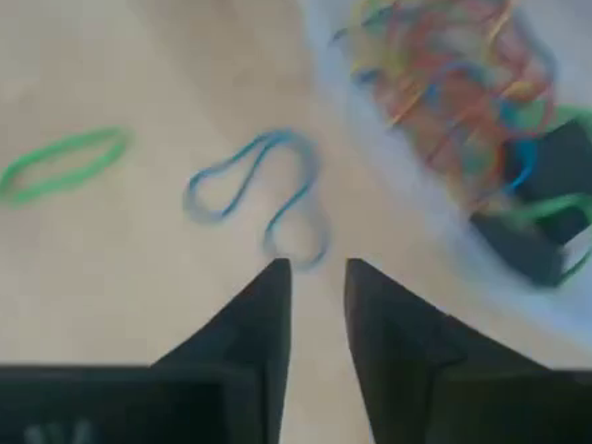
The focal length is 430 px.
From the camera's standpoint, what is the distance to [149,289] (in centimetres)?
23.1

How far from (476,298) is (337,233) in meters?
0.079

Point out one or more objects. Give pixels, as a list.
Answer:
- blue band [250,174]

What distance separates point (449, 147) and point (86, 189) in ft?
0.672

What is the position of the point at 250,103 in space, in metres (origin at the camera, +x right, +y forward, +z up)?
(-0.026, 0.247, 0.068)

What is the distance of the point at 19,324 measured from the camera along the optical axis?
8.96 inches

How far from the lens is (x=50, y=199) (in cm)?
23.8

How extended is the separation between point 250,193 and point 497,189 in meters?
0.133

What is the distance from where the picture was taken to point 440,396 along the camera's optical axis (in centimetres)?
6.3

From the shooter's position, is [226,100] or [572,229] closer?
[572,229]

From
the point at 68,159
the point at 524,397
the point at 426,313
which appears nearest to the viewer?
the point at 524,397

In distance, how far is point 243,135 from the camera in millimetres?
244

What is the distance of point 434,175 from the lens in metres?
0.239

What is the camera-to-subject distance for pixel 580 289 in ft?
0.758

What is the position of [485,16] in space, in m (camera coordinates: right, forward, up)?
(0.110, 0.254, 0.120)

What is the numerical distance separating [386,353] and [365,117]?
7.24 inches

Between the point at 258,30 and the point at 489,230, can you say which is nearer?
the point at 489,230

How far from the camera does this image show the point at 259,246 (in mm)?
235
